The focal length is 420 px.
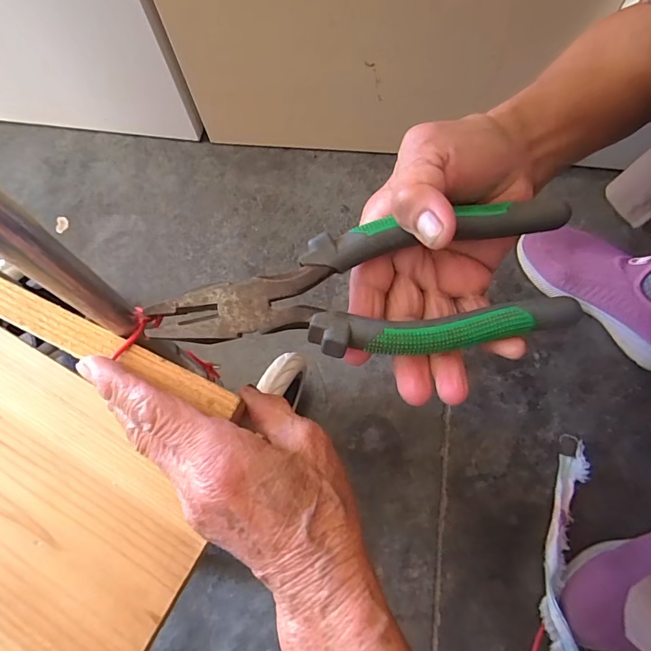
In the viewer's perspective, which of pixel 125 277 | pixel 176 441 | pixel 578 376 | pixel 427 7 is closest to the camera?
pixel 176 441

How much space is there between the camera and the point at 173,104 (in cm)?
59.3

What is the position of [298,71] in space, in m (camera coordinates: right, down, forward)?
(-0.033, -0.314, 0.513)

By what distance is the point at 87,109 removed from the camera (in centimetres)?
61.8

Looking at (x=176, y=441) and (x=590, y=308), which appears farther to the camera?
(x=590, y=308)

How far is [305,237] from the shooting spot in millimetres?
594

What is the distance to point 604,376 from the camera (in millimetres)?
521

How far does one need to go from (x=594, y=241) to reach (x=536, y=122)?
0.36 m

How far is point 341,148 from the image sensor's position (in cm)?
62.9

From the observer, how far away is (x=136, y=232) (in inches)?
23.86

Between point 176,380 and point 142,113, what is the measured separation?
575mm

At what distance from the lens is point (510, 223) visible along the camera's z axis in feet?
0.67

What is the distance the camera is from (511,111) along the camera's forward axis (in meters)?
0.23

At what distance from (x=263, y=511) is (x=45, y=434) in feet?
0.78

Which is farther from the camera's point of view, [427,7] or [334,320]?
[427,7]

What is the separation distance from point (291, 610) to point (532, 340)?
474 mm

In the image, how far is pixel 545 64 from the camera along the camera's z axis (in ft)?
1.48

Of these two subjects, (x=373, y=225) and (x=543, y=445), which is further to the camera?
(x=543, y=445)

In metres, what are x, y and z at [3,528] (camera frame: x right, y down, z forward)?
(-0.228, 0.143, 0.295)

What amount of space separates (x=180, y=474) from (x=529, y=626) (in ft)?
1.50

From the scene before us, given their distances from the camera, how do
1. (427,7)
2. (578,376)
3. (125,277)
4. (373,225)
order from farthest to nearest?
(125,277)
(578,376)
(427,7)
(373,225)

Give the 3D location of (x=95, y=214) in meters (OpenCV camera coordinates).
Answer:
(-0.340, -0.164, 0.617)

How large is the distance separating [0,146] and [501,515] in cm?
88.5
